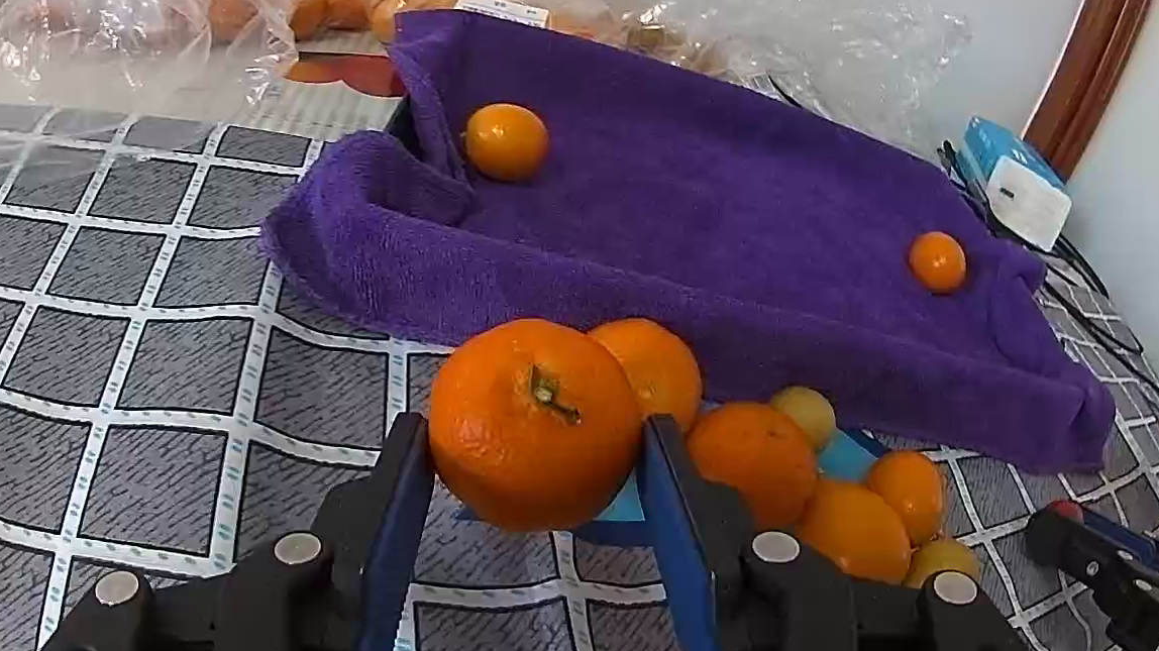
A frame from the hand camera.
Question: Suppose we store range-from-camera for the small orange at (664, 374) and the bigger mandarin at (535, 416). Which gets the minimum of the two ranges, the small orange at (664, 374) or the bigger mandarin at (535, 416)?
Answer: The bigger mandarin.

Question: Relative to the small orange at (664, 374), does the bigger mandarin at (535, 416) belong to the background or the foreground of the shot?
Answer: The foreground.

